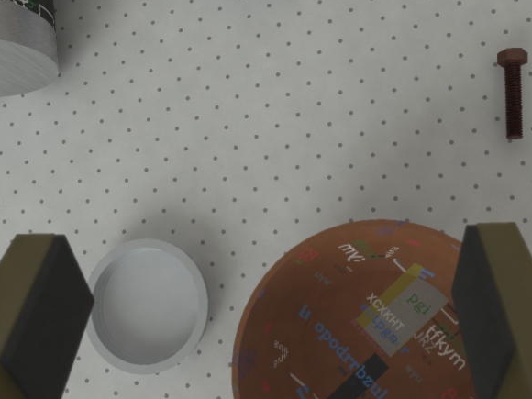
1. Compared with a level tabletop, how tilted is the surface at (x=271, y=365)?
60°.
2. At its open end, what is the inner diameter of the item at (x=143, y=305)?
0.044 metres.
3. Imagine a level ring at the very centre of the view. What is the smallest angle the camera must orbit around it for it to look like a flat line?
75°.
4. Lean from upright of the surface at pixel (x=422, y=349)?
90°.
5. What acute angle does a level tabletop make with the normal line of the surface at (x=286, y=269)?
9°.
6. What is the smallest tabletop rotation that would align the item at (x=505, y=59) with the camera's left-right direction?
88°.
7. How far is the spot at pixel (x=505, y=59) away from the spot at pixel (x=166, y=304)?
0.158 metres.
